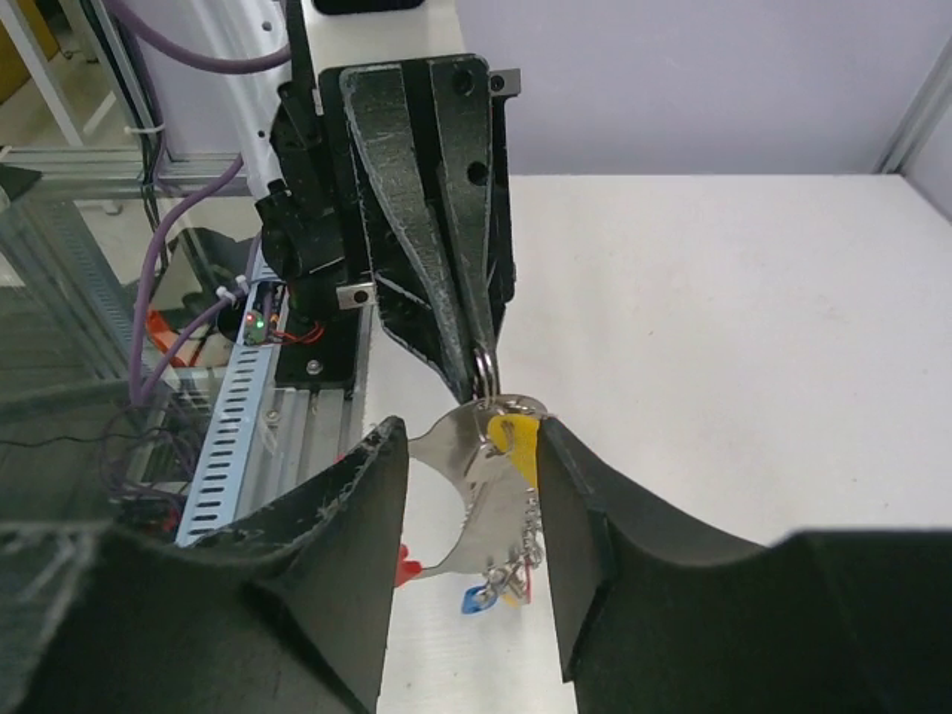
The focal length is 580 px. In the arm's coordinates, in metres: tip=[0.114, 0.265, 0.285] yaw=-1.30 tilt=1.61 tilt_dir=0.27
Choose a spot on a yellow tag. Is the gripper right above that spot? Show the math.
Yellow tag: at (513, 432)
Going straight down, the gripper lands at: (471, 574)
Offset right in the picture: about 0.012 m
Offset up in the picture: about 0.013 m
Picture right, in the arm's axes = (cos(yaw), sin(yaw)) = (cos(-1.30), sin(-1.30)) = (0.267, -0.964)
Picture up, in the arm's axes = (-sin(yaw), cos(yaw)) = (0.964, 0.267)
Move = offset right * picture right + offset up * picture up = 0.012 * (0.267, -0.964) + 0.013 * (0.964, 0.267) = (0.016, -0.008) m
Goal = tip + move = (0.114, 0.265) + (0.016, -0.008) = (0.130, 0.257) m
Distance to move = sqrt(0.016^2 + (-0.008)^2) = 0.018 m
Lined up (within 0.02 m)? 0.018 < 0.02, so yes
